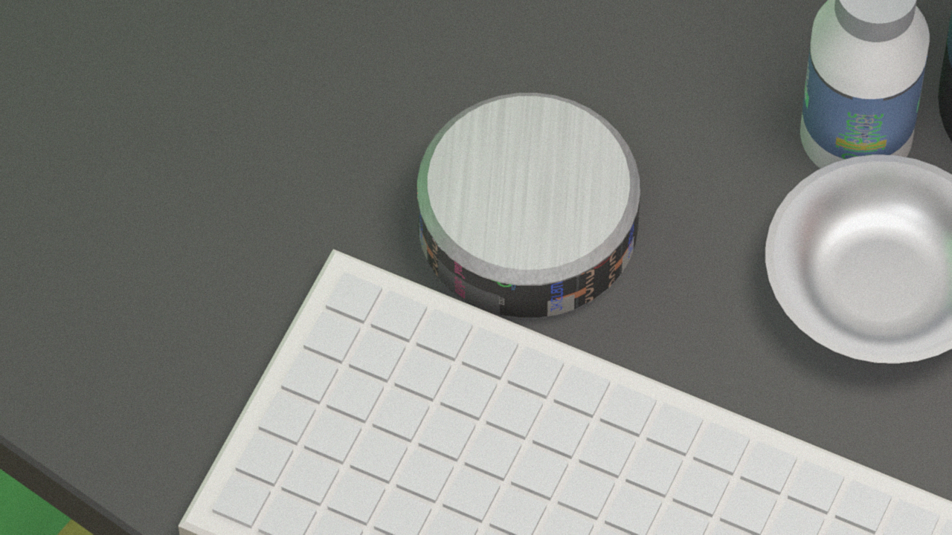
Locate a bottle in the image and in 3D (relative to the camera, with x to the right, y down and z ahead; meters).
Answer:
(863, 79), at (0.145, -0.070, 1.568)

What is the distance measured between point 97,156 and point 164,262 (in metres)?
0.056

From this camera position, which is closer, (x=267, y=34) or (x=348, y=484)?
(x=348, y=484)

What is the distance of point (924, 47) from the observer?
1.575 meters

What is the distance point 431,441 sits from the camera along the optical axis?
1556mm

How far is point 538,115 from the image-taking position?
160.5 centimetres

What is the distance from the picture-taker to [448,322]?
5.187 ft

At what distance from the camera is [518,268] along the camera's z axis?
1.572m

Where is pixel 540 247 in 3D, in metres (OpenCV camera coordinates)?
(0.024, -0.008, 1.576)

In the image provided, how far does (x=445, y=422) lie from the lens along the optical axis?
156.0 cm

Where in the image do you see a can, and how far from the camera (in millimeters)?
[528, 205], 1585 millimeters

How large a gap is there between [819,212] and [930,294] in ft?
0.175

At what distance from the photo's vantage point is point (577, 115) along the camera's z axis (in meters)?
1.605

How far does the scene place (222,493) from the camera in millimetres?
1546

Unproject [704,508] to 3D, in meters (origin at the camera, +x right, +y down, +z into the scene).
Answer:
(0.084, 0.089, 1.542)

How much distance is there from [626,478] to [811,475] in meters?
0.069

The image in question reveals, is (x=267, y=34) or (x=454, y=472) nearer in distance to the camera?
(x=454, y=472)

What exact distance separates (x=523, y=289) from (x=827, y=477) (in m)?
0.135
